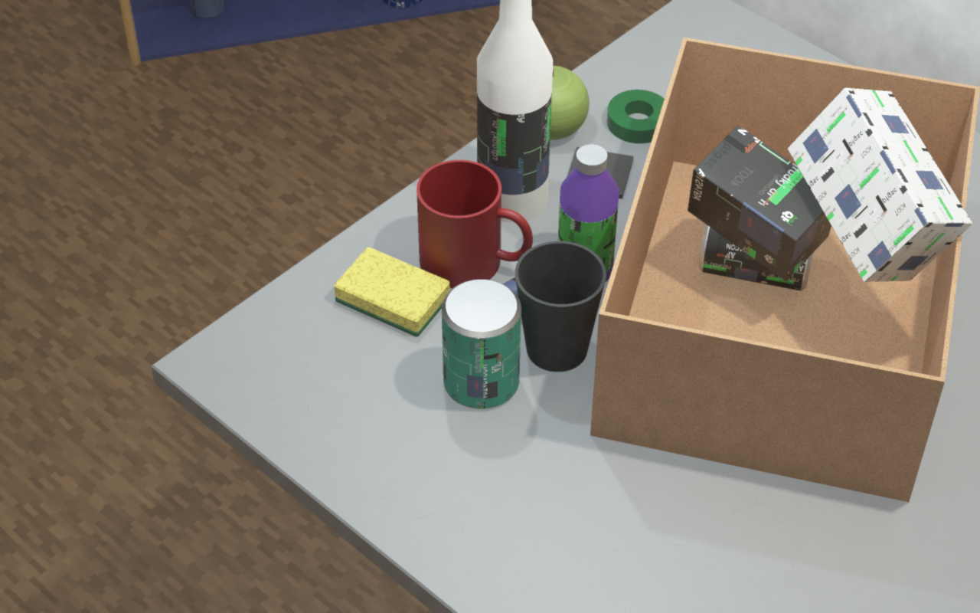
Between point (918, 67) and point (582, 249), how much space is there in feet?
1.985

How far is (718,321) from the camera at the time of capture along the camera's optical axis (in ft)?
5.768

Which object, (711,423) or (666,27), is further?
(666,27)

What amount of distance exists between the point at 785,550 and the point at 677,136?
1.698 feet

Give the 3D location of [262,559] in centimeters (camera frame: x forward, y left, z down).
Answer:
(250.3, 32.5, 36.1)

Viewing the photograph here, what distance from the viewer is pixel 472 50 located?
10.783ft

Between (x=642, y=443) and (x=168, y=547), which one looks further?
(x=168, y=547)

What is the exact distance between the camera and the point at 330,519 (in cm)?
161.1

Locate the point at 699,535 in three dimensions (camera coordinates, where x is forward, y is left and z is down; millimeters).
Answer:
(1584, -189, 206)

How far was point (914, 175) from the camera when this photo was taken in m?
1.583

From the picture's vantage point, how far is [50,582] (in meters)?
2.475

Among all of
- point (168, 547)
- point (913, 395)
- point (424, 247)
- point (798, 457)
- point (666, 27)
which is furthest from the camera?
point (168, 547)

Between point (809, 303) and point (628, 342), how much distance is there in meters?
0.301

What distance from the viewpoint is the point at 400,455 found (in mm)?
1645

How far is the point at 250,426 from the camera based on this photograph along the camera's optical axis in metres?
1.668

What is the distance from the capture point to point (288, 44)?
3296 millimetres

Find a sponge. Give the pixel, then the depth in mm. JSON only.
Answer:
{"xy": [391, 291], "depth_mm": 1754}

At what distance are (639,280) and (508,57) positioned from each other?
269 millimetres

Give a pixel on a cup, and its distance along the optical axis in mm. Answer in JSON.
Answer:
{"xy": [559, 283], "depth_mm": 1716}
